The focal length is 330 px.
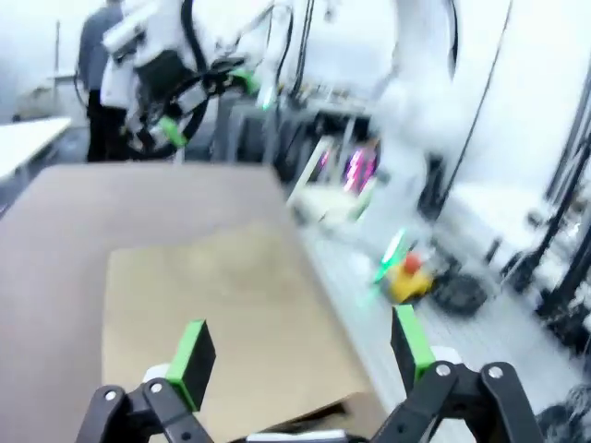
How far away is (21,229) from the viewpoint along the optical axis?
451mm

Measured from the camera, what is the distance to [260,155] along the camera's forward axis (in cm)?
251.0

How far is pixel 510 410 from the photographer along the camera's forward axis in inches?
2.97

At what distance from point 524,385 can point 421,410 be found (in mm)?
660

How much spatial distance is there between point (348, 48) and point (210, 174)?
73.24 inches

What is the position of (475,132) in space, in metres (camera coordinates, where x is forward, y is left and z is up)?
(2.420, -1.471, 0.774)

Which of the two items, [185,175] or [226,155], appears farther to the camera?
[226,155]

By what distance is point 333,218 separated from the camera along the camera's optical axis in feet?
3.184

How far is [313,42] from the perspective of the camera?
2177 millimetres

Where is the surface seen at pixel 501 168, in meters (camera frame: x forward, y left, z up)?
(2.177, -1.549, 0.437)

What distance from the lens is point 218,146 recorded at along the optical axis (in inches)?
100.62

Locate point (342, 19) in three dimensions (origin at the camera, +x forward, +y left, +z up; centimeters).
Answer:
(248.8, -39.1, 177.8)

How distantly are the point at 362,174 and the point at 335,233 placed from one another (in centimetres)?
159.5

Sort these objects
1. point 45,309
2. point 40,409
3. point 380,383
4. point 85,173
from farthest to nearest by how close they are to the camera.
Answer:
point 85,173, point 380,383, point 45,309, point 40,409

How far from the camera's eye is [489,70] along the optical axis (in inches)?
86.56

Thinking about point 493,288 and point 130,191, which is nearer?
point 130,191

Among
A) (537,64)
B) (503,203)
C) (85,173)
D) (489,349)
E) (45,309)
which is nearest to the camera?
(45,309)

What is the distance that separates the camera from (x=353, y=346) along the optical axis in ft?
1.299

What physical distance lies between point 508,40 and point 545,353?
2.441 metres

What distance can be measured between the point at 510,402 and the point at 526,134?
2532 millimetres

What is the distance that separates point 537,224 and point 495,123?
1648mm

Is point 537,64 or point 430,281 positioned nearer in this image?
point 430,281

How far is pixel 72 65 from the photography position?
274.2cm
